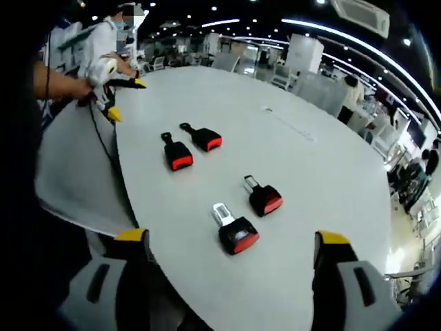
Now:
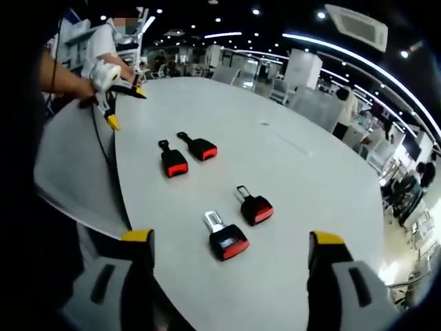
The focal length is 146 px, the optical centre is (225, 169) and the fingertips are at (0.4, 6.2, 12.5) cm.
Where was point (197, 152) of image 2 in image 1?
[201, 143]
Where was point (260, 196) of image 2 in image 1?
[269, 186]
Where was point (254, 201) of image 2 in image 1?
[263, 191]
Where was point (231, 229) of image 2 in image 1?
[240, 222]
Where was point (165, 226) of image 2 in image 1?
[171, 222]
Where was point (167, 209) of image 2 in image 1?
[173, 204]
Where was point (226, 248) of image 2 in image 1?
[237, 242]
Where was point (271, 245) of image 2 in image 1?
[280, 237]
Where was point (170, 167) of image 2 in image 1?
[174, 160]
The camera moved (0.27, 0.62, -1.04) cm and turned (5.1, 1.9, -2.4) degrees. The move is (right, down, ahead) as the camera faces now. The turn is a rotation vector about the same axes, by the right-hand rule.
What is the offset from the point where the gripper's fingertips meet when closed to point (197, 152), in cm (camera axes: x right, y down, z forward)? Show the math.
In image 1: (201, 143)
Lens distortion: small
Without the rotation = (201, 143) rotated by (-5.1, -1.9, 2.4) degrees = (197, 155)
Parallax in y = 155 - 152 = 3 px, too small to triangulate
Estimated depth ≈ 35.2 cm
Right of the camera = (x - centre x) * depth / focal length = (197 - 225) * 35.2 / 146 = -6.8 cm
Down from the camera = (y - centre y) * depth / focal length = (152 - 169) * 35.2 / 146 = -4.1 cm
Offset = (right, down, depth) - fingertips = (-6.8, -4.1, 35.2) - (0.4, 6.2, 12.5) = (-7.2, -10.3, 22.7) cm
Between the fingers? no
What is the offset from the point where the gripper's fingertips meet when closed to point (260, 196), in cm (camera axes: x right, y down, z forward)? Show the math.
In image 1: (269, 186)
Lens distortion: small
Without the rotation = (269, 186) rotated by (-5.1, -1.9, 2.4) degrees = (263, 201)
Parallax in y = 201 - 196 = 5 px, too small to triangulate
Estimated depth ≈ 27.2 cm
Right of the camera ≈ 6.8 cm
Down from the camera ≈ 5.3 cm
Offset = (right, down, depth) - fingertips = (6.8, 5.3, 27.2) - (0.4, 6.2, 12.5) = (6.4, -0.9, 14.7) cm
Between the fingers? no
